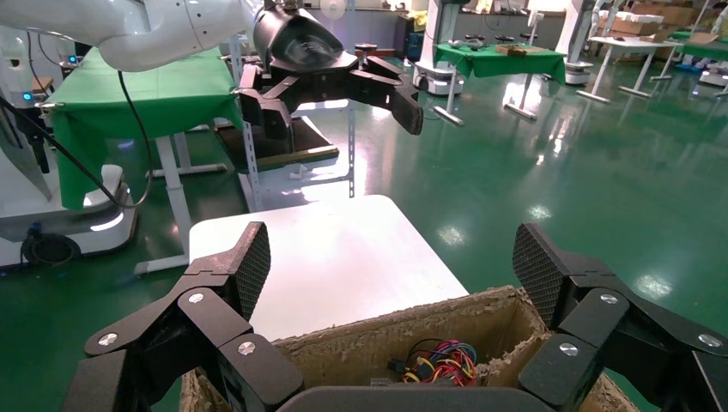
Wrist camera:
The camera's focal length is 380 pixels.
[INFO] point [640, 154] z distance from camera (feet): 11.7
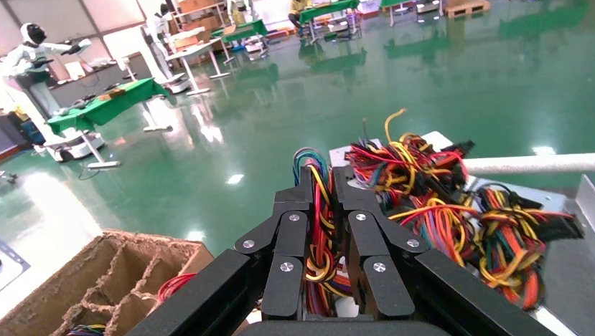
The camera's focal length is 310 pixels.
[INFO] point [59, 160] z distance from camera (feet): 14.4
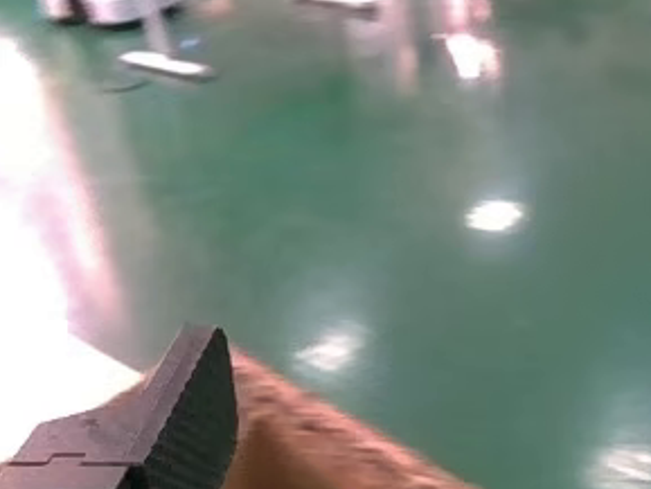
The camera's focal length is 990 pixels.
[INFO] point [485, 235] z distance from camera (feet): 9.0
